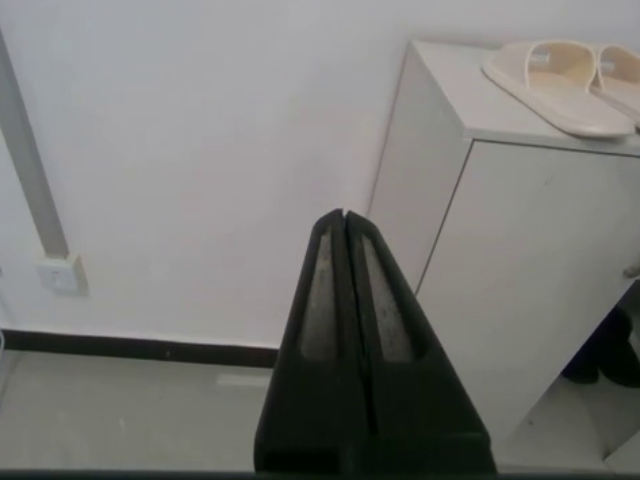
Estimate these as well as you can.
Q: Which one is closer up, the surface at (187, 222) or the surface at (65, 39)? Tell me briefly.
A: The surface at (65, 39), by the look of it.
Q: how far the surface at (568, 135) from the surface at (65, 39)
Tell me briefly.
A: The distance is about 52.5 cm.
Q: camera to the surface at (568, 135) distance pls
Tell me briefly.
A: About 32.7 cm.
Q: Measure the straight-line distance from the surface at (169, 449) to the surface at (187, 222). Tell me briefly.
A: 39.1 cm or so.
